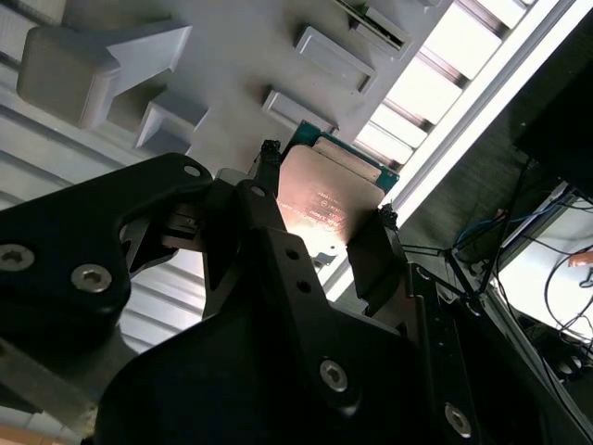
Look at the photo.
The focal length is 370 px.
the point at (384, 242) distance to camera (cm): 13.6
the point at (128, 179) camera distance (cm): 9.0
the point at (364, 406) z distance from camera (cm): 6.4
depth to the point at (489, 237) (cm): 130.6
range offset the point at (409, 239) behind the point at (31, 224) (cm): 131.5
